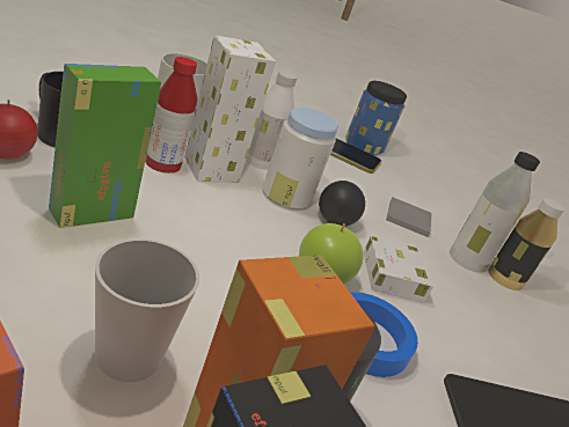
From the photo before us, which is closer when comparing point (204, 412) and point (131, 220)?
point (204, 412)

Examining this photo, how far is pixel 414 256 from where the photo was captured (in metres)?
0.758

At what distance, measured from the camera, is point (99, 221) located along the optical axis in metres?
0.656

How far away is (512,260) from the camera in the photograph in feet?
2.638

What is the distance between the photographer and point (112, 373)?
482 mm

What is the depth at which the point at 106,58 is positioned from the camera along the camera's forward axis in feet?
3.560

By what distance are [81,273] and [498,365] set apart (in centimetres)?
48.4

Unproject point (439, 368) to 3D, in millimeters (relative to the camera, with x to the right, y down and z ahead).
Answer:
(172, 172, 631)

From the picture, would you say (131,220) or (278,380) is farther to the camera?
(131,220)

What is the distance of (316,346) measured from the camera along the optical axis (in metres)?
0.347

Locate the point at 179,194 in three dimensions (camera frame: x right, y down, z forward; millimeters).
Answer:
(-144, -25, 761)

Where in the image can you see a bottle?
[271,120]

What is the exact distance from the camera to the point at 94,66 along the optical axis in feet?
1.882

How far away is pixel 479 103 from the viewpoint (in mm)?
1660

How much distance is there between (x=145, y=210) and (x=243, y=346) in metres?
0.379

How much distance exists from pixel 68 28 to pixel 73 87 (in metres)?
0.711

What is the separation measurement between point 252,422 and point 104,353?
27.8 centimetres

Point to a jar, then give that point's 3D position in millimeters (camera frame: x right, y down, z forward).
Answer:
(300,157), at (22, -76, 771)
